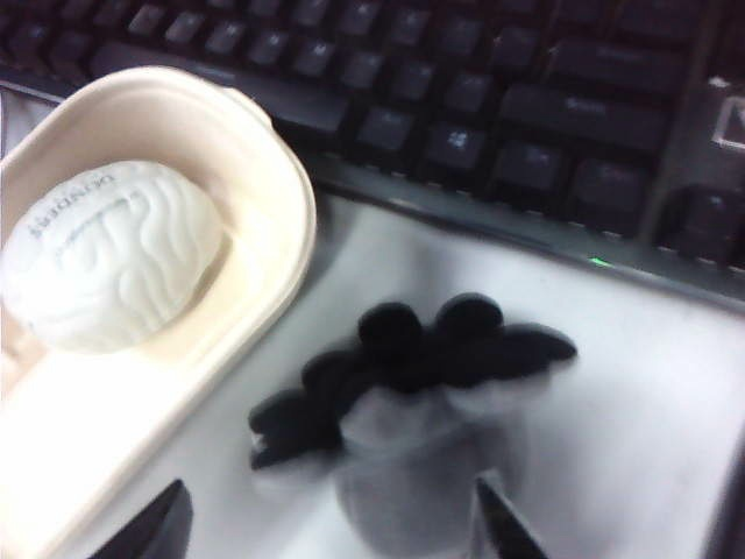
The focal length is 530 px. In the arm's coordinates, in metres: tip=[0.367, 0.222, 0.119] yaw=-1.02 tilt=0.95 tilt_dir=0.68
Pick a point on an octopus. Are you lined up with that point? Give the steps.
Octopus: pixel (409, 396)
Going straight down, the gripper lands at: (364, 486)
Gap right in the picture ≈ 0.014 m
Gap up in the picture ≈ 0.016 m
Picture right, in the arm's axes = (cos(yaw), sin(yaw)) = (cos(-1.02), sin(-1.02)) = (0.523, -0.852)
Picture up, in the arm's axes = (-sin(yaw), cos(yaw)) = (0.852, 0.523)
Move = gap right · picture right + gap up · picture up = 0.014 · (0.523, -0.852) + 0.016 · (0.852, 0.523) = (0.021, -0.004) m
New position = tip + move = (0.367, 0.222) + (0.021, -0.004) = (0.388, 0.218) m
Length of the move = √(0.021² + (-0.004)²) = 0.021 m
Lined up (within 0.02 m)? 0.021 ≥ 0.02, so no
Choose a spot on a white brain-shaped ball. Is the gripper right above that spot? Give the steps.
White brain-shaped ball: pixel (112, 256)
Going straight down, the gripper lands at: (364, 486)
Gap right in the picture ≈ -0.081 m
Gap up in the picture ≈ 0.064 m
Picture right, in the arm's axes = (cos(yaw), sin(yaw)) = (cos(-1.02), sin(-1.02)) = (0.523, -0.852)
Picture up, in the arm's axes = (-sin(yaw), cos(yaw)) = (0.852, 0.523)
Move = gap right · picture right + gap up · picture up = -0.081 · (0.523, -0.852) + 0.064 · (0.852, 0.523) = (0.012, 0.102) m
New position = tip + move = (0.367, 0.222) + (0.012, 0.102) = (0.379, 0.324) m
Length of the move = √(0.012² + 0.102²) = 0.103 m
Lined up (within 0.02 m)? 0.103 ≥ 0.02, so no
